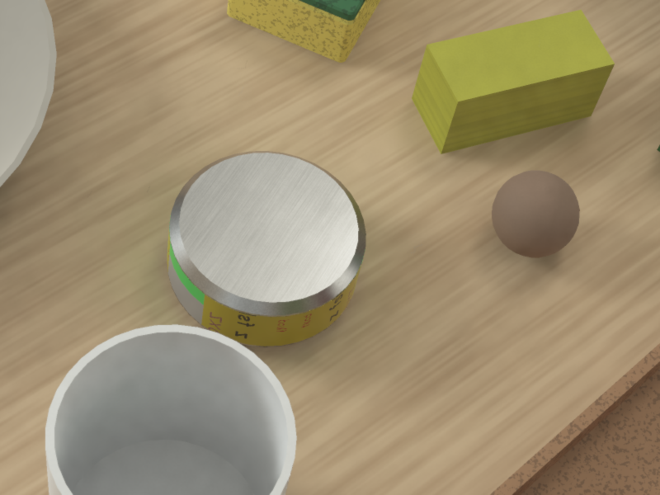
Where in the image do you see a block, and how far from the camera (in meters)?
(511, 80), 0.672 meters

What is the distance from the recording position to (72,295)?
0.63 m

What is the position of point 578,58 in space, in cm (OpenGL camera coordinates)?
(11.8, 9.0, -68.6)

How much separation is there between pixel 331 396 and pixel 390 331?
0.04m

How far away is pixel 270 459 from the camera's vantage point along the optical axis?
542mm

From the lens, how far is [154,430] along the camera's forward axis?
0.58 m

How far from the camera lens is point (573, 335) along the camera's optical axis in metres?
0.65

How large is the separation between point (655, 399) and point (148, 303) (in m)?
0.23

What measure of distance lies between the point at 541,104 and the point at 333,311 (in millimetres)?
157

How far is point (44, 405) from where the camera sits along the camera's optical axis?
59.6 centimetres

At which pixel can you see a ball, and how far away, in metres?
(535, 214), 0.638 metres

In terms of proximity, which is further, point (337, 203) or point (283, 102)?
point (283, 102)

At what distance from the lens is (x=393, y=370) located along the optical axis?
627 mm

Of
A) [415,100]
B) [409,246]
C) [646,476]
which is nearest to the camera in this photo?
[646,476]

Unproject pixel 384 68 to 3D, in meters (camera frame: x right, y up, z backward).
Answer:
(0.027, 0.090, -0.720)

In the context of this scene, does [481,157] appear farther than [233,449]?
Yes

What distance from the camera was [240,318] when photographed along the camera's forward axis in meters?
0.60

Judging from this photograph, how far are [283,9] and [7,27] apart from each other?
13.2 cm

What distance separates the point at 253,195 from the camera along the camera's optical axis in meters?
0.62
